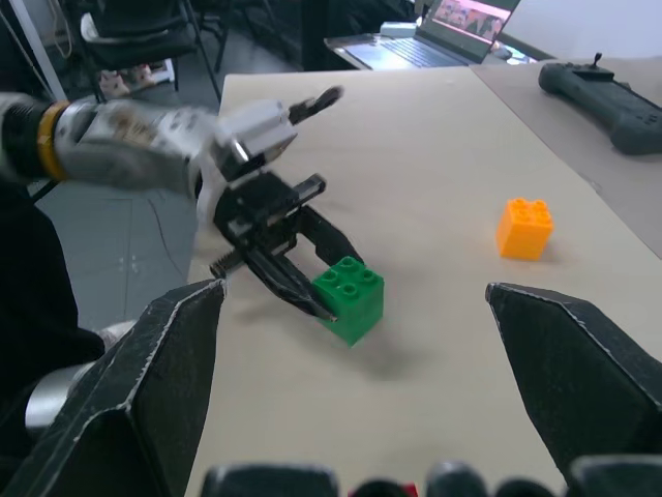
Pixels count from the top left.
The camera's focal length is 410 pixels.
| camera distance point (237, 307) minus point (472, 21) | -72.6cm. |
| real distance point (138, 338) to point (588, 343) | 7.6cm. |
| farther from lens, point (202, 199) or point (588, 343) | Point (202, 199). |
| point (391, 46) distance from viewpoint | 115.2cm. |
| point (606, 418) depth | 6.5cm. |
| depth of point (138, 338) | 6.9cm. |
